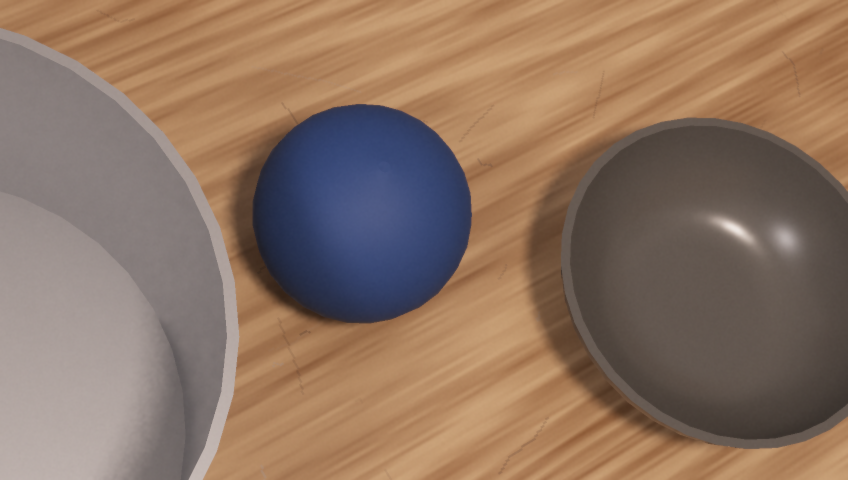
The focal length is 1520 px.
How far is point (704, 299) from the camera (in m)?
0.512
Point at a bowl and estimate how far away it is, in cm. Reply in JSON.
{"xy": [713, 282], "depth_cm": 51.5}
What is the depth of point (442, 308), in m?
0.493
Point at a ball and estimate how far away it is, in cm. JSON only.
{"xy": [362, 213], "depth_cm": 42.9}
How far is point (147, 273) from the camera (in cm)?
45.3
